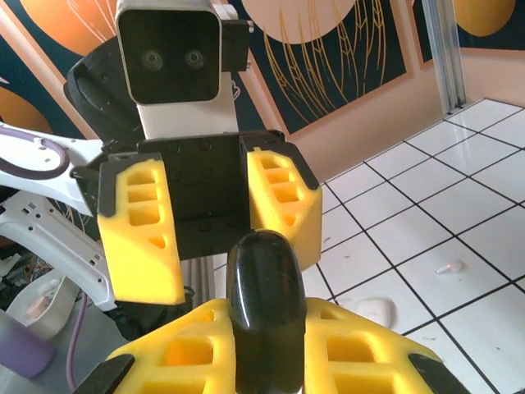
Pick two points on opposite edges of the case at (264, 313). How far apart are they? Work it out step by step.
Physical size ~ 1.8 cm
Edge pixels: (230, 317), (305, 309)
Apparent size = sqrt((305 - 230)**2 + (317 - 309)**2) = 75 px
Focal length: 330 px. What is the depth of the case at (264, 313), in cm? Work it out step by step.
Depth = focal length * physical size / apparent size = 330 * 1.8 / 75 = 7.9 cm
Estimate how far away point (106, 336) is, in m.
0.656
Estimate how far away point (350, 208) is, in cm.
63.2
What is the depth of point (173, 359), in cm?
6.9
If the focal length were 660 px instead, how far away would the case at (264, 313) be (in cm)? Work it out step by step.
Depth = focal length * physical size / apparent size = 660 * 1.8 / 75 = 15.8 cm
